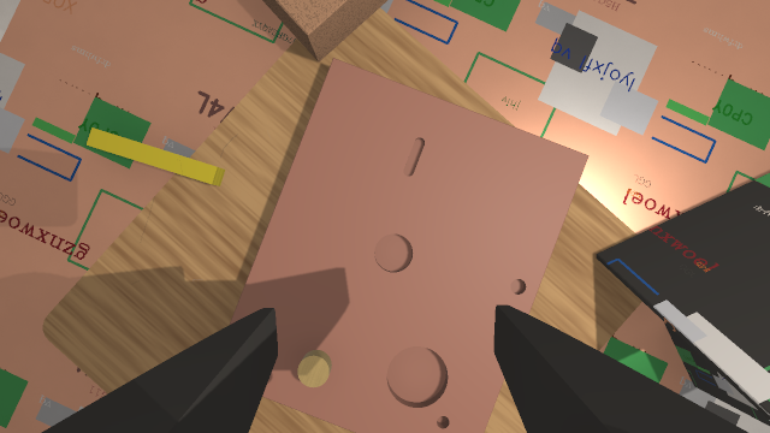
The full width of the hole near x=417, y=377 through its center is 3 centimetres.
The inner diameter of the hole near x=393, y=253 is 2 centimetres.
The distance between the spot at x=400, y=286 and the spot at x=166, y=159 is 16 centimetres.
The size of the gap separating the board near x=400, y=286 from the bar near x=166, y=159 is 4 centimetres.
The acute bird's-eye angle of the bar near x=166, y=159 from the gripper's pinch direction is 18°.
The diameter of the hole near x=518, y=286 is 1 centimetre.
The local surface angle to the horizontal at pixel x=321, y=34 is 90°.
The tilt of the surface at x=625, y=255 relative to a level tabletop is 52°.
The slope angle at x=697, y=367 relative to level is 90°.
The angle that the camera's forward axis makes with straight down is 1°.
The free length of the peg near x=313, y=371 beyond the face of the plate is 1 centimetre.
